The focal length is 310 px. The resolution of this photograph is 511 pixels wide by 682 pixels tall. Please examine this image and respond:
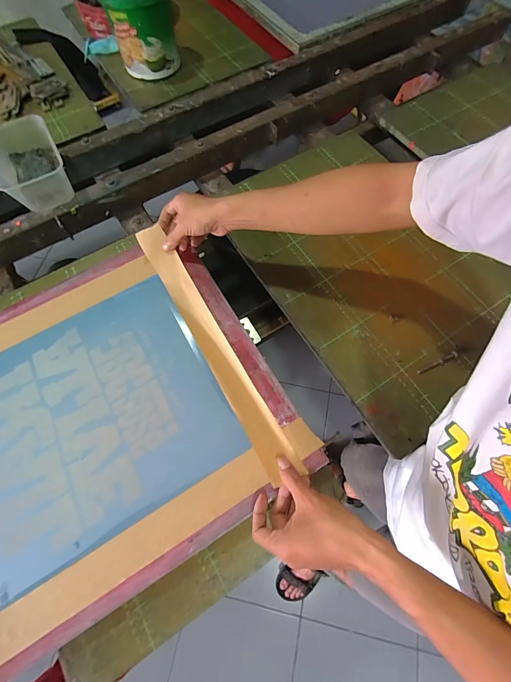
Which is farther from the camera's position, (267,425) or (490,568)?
(267,425)

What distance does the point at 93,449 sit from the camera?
45.1 cm

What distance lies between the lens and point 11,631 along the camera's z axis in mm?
389

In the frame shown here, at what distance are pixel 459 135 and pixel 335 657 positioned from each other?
178.2cm

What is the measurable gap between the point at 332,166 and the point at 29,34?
957mm

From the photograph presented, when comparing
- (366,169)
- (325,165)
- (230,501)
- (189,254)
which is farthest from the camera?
(325,165)

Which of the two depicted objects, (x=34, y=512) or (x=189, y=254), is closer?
(x=34, y=512)

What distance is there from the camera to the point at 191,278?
1.725 feet

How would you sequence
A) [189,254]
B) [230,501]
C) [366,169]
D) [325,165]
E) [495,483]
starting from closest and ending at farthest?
[495,483] → [366,169] → [230,501] → [189,254] → [325,165]

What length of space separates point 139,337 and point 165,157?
1.305ft

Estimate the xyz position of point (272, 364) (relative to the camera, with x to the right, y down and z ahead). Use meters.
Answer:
(0.081, 0.106, 1.470)

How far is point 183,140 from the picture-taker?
739mm

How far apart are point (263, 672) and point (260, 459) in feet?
4.33

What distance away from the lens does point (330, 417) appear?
1.40 metres

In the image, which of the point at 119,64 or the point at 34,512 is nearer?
the point at 34,512

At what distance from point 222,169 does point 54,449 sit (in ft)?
2.07

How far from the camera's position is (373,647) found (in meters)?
1.26

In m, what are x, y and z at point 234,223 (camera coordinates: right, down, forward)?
(-0.032, -0.183, 0.478)

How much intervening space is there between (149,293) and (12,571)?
40.2 cm

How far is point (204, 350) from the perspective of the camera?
493 millimetres

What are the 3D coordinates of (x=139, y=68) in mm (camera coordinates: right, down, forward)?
(-290, -684, 761)

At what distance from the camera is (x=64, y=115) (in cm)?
73.9

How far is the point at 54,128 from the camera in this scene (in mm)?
733
